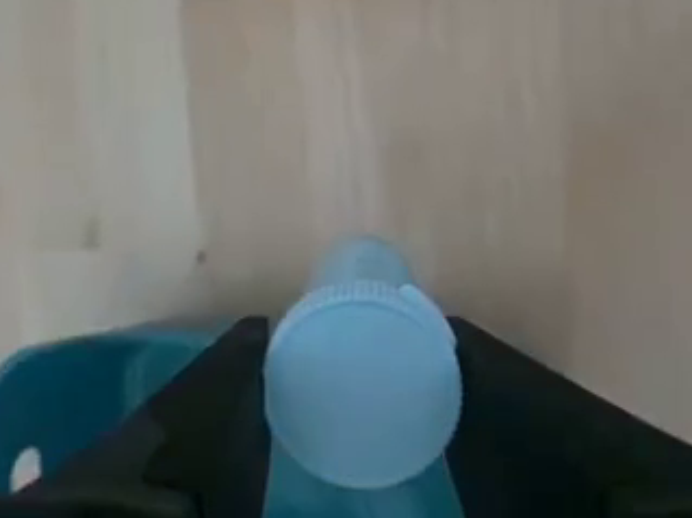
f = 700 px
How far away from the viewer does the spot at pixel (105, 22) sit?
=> Its depth is about 274 millimeters.
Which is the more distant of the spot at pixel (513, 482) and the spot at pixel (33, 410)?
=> The spot at pixel (33, 410) sits farther back.
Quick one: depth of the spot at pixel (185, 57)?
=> The camera is 270 millimeters from the spot at pixel (185, 57).
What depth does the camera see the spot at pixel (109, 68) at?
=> It's roughly 277 millimeters from the lens.
